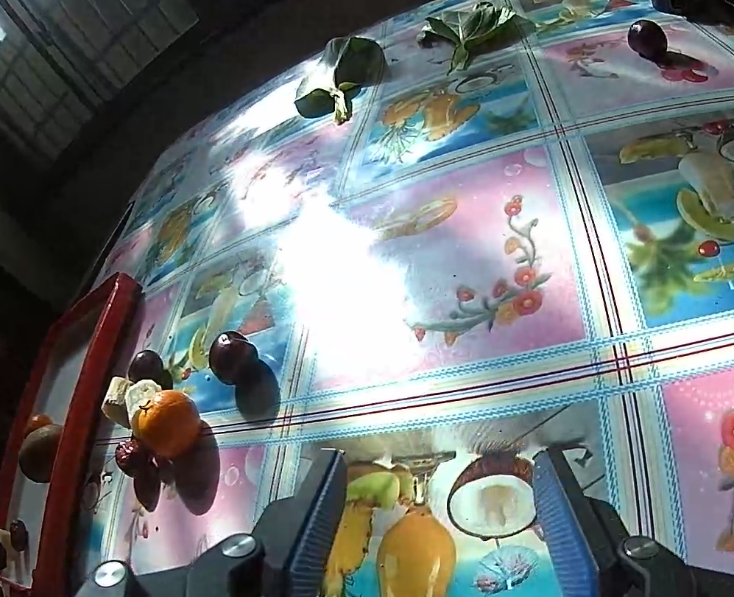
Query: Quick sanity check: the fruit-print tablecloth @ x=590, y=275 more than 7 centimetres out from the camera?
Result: Yes
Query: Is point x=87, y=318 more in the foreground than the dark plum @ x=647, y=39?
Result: No
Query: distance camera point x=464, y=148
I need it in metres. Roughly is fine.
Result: 0.26 metres
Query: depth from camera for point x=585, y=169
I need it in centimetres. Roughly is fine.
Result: 20 centimetres
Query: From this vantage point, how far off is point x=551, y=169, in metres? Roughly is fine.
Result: 0.21 metres
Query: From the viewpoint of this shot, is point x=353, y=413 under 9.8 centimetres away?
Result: No
